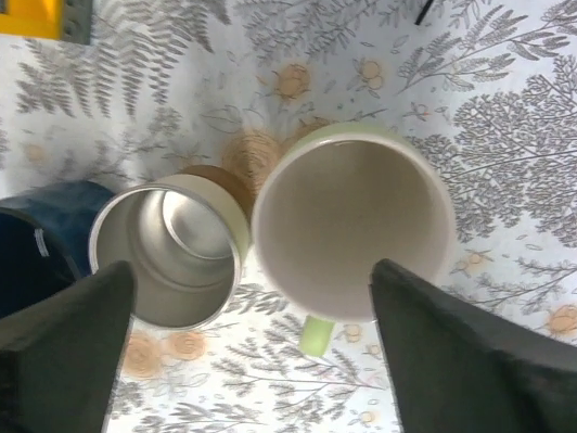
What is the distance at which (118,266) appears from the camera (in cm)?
13.5

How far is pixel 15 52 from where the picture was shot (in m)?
0.29

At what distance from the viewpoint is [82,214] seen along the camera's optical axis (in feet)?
0.85

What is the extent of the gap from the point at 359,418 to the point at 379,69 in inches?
9.34

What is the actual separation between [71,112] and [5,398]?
265 mm

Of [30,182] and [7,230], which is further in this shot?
[30,182]

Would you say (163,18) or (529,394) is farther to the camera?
(163,18)

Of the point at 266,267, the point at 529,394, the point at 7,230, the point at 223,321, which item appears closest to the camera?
the point at 529,394

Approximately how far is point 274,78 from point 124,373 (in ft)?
0.81

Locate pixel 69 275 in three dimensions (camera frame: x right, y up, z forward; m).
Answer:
(-0.155, -0.042, 0.322)

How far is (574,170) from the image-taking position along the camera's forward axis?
274 mm

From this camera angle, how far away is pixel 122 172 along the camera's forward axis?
1.005ft

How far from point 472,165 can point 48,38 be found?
259mm

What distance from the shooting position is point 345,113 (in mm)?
279

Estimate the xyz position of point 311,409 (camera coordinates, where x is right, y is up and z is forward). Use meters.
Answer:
(0.016, -0.140, 0.341)

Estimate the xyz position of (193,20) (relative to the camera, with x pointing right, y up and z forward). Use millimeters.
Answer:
(-57, 116, 273)

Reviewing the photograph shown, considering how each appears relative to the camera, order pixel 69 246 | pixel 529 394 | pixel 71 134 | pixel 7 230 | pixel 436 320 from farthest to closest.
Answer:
pixel 71 134 > pixel 7 230 > pixel 69 246 > pixel 436 320 > pixel 529 394

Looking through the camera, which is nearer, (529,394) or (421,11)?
(529,394)

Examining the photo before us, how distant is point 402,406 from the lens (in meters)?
0.13

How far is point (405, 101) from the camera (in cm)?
27.3

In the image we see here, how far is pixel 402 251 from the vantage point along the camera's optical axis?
22.2 cm

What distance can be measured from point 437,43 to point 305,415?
0.860ft
